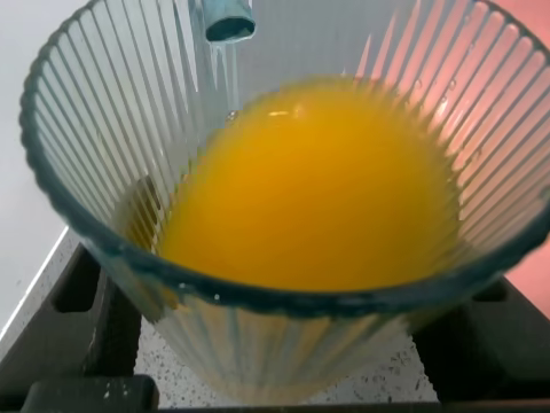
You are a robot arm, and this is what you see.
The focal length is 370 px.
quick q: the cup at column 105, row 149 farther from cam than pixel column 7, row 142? no
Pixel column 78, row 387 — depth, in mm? roughly 57 millimetres
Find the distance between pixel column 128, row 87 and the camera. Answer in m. roughly 0.094 metres
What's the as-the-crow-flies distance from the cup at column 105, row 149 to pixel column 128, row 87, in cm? roughly 1.9 centimetres
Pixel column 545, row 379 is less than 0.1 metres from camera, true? yes
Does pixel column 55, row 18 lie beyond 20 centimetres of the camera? yes
